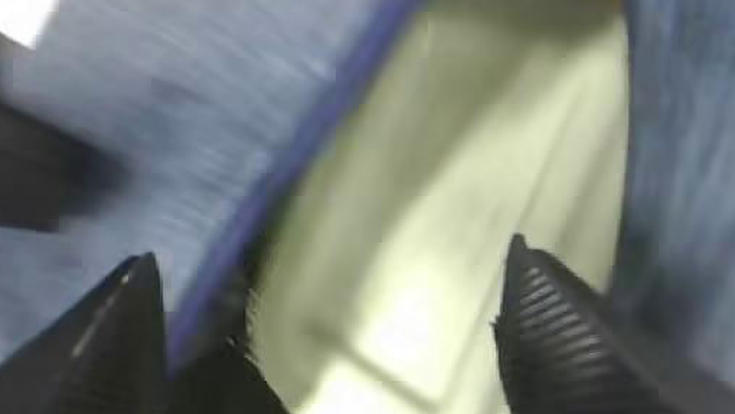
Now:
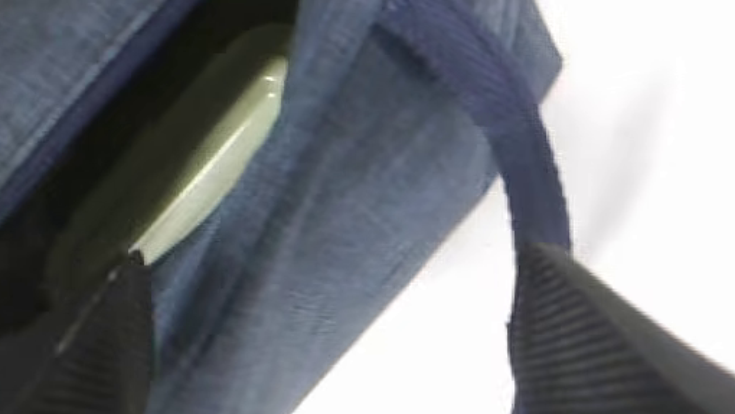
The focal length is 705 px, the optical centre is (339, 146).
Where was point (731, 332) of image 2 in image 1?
out of view
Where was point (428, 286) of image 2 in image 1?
out of view
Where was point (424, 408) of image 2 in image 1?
out of view
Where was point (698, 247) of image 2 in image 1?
out of view
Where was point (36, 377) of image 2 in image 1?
on the gripper
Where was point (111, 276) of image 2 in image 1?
on the gripper
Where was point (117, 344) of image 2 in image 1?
on the gripper
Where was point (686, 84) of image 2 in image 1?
out of view
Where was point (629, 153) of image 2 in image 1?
out of view
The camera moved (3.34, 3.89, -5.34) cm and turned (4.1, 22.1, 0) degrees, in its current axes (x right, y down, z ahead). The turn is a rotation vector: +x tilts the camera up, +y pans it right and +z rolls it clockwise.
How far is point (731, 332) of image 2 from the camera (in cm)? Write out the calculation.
Match in image 1: out of view, so can't triangulate
Estimated depth ≈ 29.1 cm
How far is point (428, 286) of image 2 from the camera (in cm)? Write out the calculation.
Match in image 1: out of view, so can't triangulate
Estimated depth ≈ 31.4 cm
